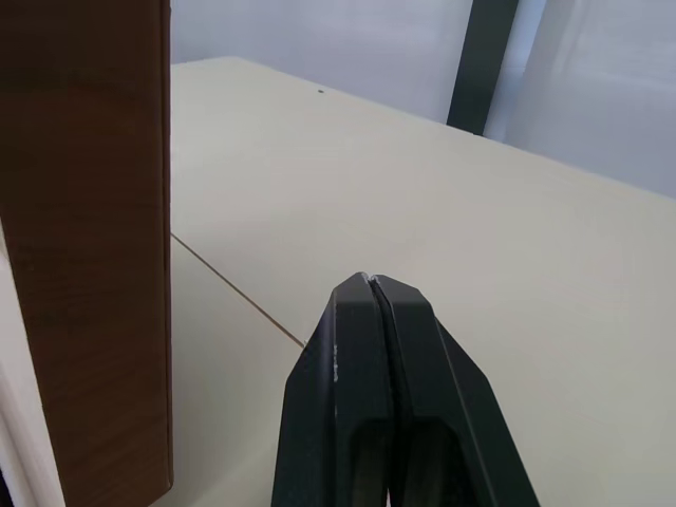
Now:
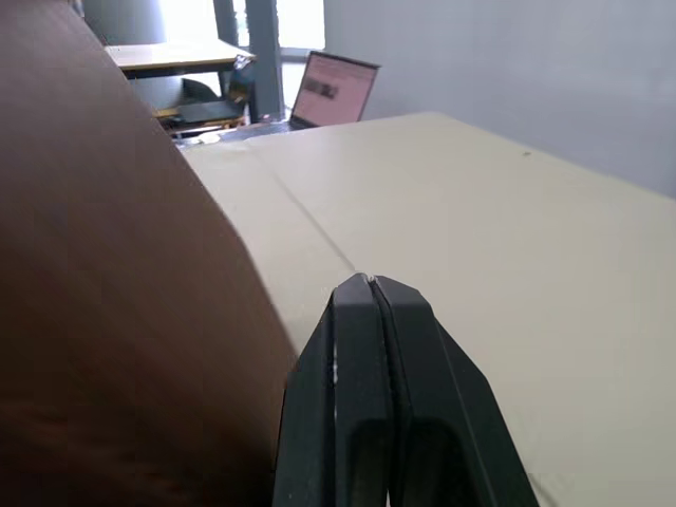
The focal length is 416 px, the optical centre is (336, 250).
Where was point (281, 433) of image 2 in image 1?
on the gripper
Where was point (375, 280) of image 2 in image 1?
on the gripper
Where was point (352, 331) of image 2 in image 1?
on the gripper
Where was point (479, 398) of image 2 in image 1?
on the gripper
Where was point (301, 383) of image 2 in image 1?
on the gripper
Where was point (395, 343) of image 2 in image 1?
on the gripper
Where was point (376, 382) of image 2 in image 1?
on the gripper
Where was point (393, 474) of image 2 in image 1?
on the gripper
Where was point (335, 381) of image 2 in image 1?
on the gripper
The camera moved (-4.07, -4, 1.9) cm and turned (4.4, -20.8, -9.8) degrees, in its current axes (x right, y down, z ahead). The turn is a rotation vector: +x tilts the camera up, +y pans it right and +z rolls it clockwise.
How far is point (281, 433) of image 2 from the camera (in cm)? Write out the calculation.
Match in image 1: it moves with the camera, so can't triangulate
Depth ≈ 6.0 cm
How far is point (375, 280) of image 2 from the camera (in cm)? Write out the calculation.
Match in image 1: it moves with the camera, so can't triangulate
Depth ≈ 8.9 cm
